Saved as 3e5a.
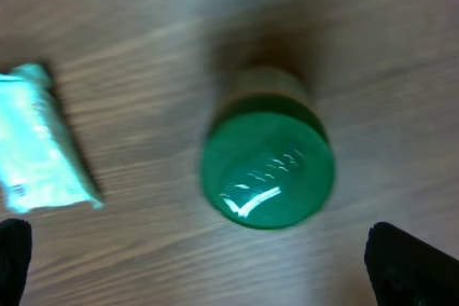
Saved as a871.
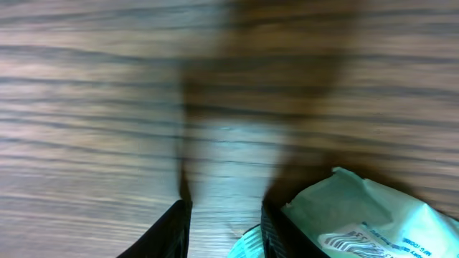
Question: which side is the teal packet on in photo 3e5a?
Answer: left

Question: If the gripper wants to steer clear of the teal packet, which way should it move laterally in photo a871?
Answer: left

